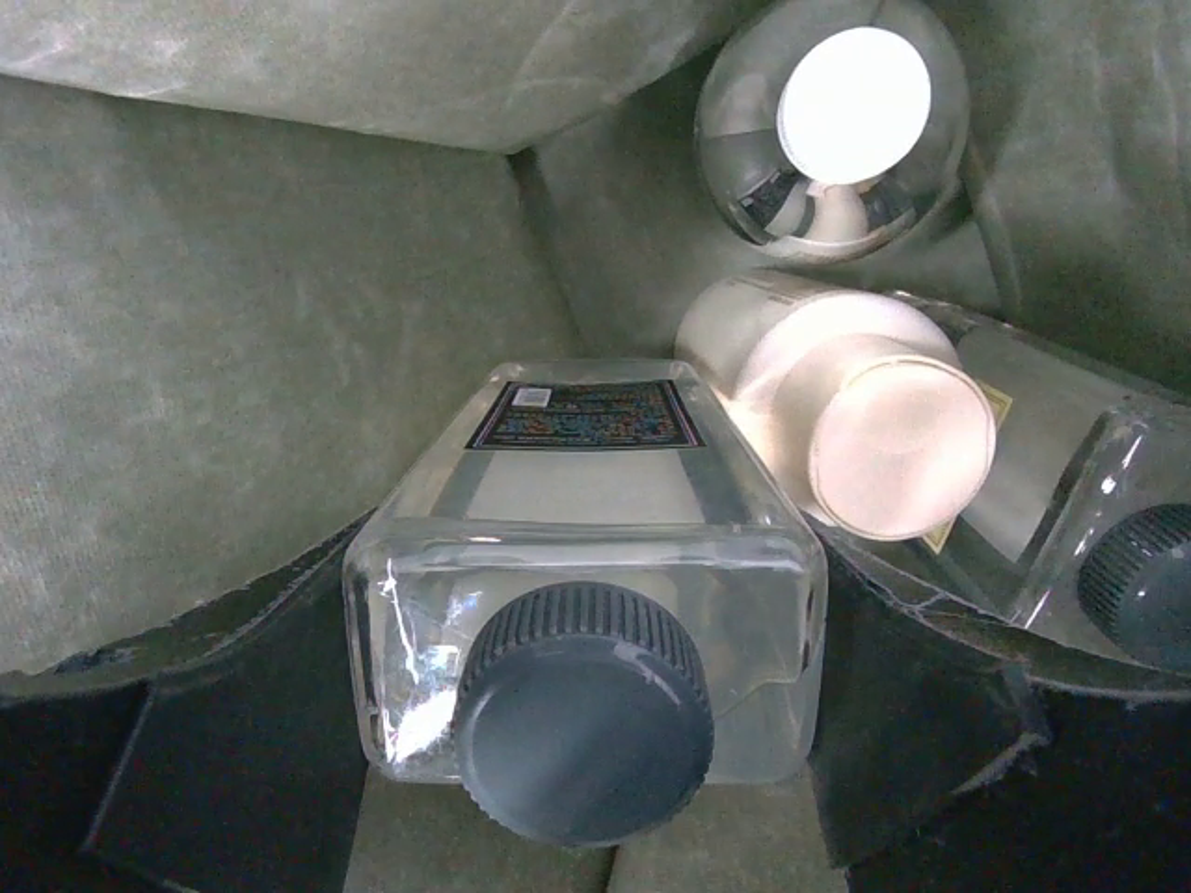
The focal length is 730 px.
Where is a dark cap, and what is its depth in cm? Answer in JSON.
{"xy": [587, 717], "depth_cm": 8.7}
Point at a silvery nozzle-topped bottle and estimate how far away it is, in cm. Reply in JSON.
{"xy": [832, 131], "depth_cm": 15.4}
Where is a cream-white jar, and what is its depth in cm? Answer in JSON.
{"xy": [856, 400], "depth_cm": 17.2}
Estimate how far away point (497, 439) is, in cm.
14.6
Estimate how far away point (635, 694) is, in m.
0.087
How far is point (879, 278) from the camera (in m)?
0.303
